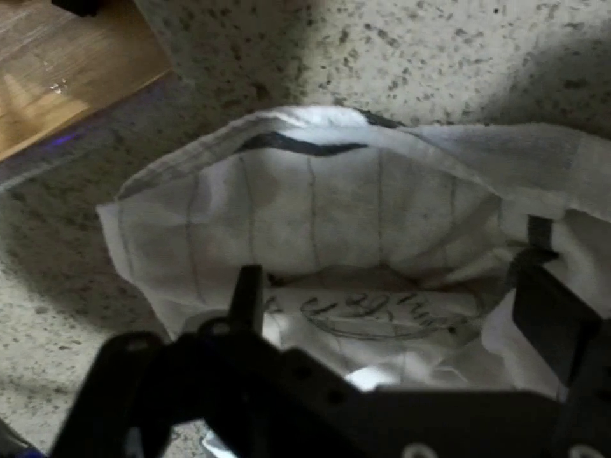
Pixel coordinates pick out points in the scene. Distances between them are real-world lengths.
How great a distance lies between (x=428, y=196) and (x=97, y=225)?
204mm

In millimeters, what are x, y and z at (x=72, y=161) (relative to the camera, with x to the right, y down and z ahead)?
(-137, -40, 273)

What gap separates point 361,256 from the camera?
0.267 m

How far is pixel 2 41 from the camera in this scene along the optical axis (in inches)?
45.65

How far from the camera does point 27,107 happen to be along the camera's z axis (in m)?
1.265

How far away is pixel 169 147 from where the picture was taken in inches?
10.30

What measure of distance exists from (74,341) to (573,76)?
37.3cm

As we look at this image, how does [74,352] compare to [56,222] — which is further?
[74,352]

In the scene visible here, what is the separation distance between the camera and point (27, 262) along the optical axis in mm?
322

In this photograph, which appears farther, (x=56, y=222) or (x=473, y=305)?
(x=56, y=222)

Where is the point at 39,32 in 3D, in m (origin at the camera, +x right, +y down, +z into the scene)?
(-0.652, -0.482, 1.140)

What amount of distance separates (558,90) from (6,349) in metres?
0.428

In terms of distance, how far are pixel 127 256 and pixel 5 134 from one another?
1.338 m

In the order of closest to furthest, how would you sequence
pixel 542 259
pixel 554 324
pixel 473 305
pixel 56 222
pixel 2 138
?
pixel 554 324 < pixel 542 259 < pixel 473 305 < pixel 56 222 < pixel 2 138

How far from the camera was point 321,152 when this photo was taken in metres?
0.240

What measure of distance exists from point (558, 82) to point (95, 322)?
334mm

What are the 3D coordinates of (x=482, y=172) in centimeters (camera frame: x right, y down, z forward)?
(8.4, -2.7, 22.3)

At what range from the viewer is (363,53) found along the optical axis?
22.5 centimetres

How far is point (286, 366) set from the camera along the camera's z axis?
0.306ft

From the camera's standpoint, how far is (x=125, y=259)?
0.846 feet

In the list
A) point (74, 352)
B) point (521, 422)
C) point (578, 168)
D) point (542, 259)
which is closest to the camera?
point (521, 422)

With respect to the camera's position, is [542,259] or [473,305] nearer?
[542,259]

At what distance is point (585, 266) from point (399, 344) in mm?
107
